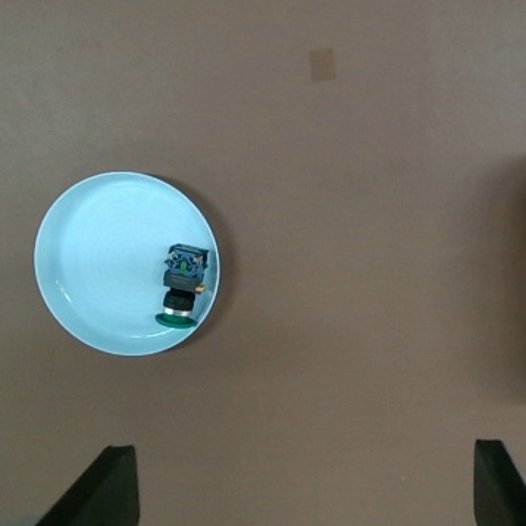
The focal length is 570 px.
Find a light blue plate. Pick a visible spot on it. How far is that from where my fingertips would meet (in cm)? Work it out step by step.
Where the fingertips would meet: at (309, 452), depth ≈ 16.4 cm
Light blue plate: at (107, 234), depth ≈ 57.5 cm
Forward = object depth - fingertip depth = 57.5 - 16.4 = 41.1 cm
Right of the fingertips ≈ -23.0 cm
Down from the fingertips ≈ -6.5 cm
Distance = √(forward² + right² + down²) = √(41.1² + (-23.0)² + (-6.5)²) = 47.5 cm
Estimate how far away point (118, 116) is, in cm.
56.1
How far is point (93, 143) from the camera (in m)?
0.56
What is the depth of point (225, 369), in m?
0.59
